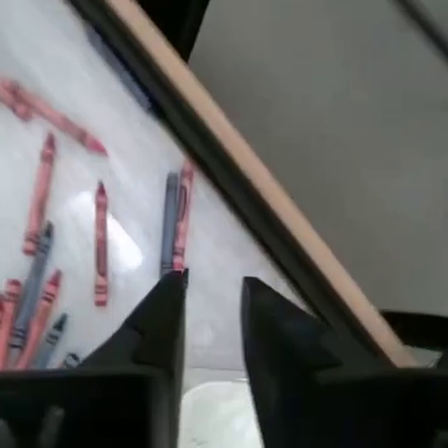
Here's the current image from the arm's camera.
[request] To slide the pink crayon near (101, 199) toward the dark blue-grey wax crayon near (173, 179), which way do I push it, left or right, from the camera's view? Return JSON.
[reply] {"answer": "right"}
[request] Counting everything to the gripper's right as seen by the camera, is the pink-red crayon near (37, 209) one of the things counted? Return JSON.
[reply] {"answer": "no"}
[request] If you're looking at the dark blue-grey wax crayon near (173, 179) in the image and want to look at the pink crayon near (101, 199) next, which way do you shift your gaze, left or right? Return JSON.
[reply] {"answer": "left"}
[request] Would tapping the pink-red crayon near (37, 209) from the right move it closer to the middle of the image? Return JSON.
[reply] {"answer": "no"}
